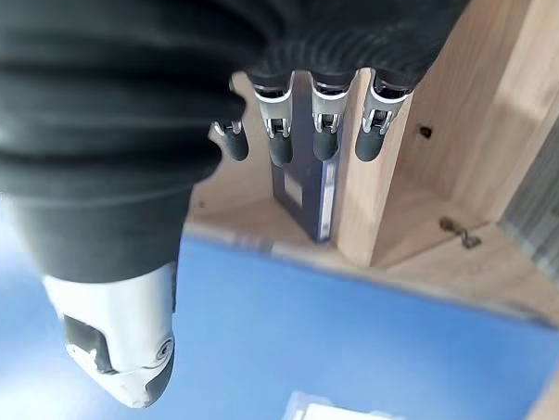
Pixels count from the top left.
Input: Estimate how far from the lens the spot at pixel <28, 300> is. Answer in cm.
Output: 15.2
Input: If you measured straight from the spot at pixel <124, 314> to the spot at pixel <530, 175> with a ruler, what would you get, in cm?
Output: 82.0
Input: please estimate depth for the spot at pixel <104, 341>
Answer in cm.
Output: 7.0
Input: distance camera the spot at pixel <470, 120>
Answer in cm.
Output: 66.6
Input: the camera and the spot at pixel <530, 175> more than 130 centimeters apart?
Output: no
